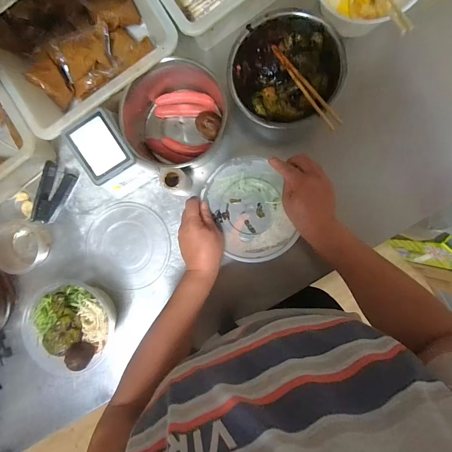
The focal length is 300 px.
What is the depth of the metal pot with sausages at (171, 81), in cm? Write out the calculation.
Edges: (121, 132), (221, 87)
Actual size ≈ 19.6 cm
Apparent size = √((221 − 121)² + (132 − 87)²) = 110 px
Depth = focal length × actual size / apparent size = 300 × 19.6 / 110 = 53.5 cm
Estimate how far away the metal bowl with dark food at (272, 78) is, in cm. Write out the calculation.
Edges: (285, 9), (285, 129)
Actual size ≈ 20.3 cm
Apparent size = 129 − 9 = 120 px
Depth = focal length × actual size / apparent size = 300 × 20.3 / 120 = 50.8 cm
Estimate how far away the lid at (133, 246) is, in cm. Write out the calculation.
Edges: (128, 201), (128, 290)
Actual size ≈ 17.3 cm
Apparent size = 290 − 201 = 89 px
Depth = focal length × actual size / apparent size = 300 × 17.3 / 89 = 58.3 cm
